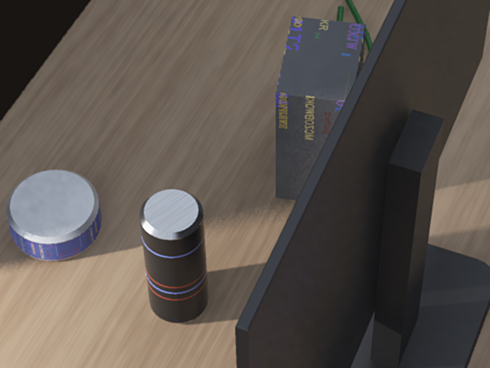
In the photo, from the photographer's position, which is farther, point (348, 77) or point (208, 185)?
point (208, 185)

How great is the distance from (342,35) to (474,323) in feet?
0.917

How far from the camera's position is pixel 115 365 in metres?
1.328

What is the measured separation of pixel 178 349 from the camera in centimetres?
133.8

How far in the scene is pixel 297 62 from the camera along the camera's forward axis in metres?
1.343

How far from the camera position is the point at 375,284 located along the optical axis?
1.228 metres

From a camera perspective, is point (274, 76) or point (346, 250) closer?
point (346, 250)

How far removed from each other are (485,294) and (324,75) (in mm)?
242

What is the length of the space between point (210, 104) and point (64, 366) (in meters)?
0.324

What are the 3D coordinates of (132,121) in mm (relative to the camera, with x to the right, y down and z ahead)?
(-110, -61, 1500)

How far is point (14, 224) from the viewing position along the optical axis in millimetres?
1383

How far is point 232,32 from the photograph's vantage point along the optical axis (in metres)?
1.572

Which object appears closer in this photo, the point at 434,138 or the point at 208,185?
the point at 434,138

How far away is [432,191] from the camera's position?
1.183 metres

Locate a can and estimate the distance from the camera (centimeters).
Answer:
(53, 215), 138.7 centimeters

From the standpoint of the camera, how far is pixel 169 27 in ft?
5.177

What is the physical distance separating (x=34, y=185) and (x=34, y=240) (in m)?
0.060

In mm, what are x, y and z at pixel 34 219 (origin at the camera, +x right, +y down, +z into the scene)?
(-191, 32, 1384)
